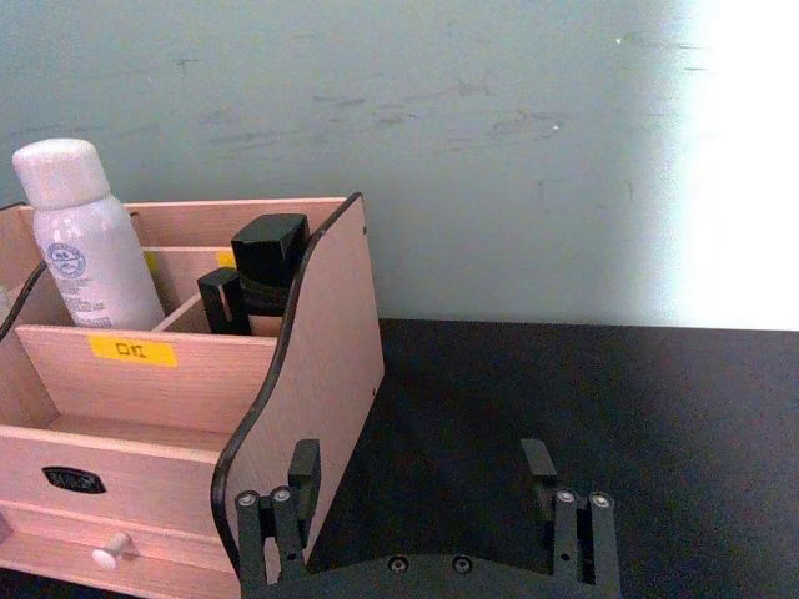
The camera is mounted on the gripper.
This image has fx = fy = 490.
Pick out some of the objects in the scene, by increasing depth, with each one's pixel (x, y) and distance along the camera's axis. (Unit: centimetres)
- wooden storage box: [127, 456], 19.2 cm
- white bottle: [88, 241], 24.0 cm

